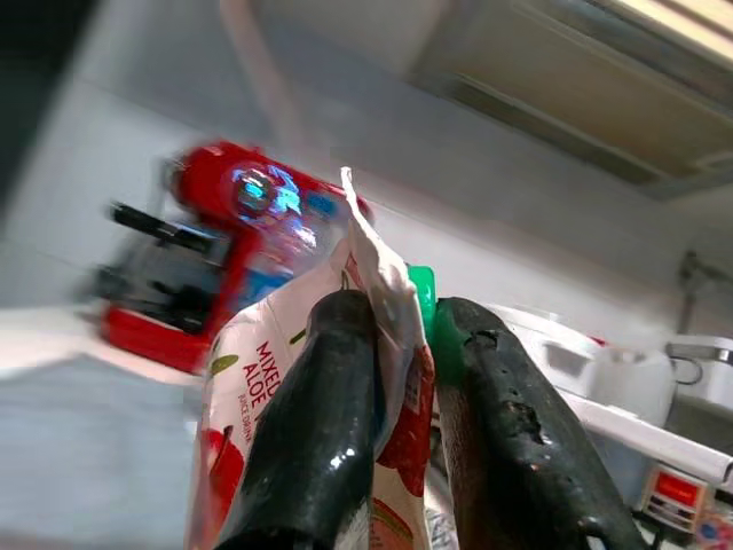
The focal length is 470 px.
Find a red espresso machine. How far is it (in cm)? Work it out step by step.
Position in the image: (243, 199)
Endpoints: (102, 333), (290, 168)
Size in the image = √((290 − 102)² + (333 − 168)²) = 250 px
Real size ≈ 27.1 cm
Depth = focal length × real size / size in the image = 470 × 27.1 / 250 = 50.9 cm
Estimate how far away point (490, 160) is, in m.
0.843
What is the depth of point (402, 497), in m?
0.088
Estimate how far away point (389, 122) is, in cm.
82.5
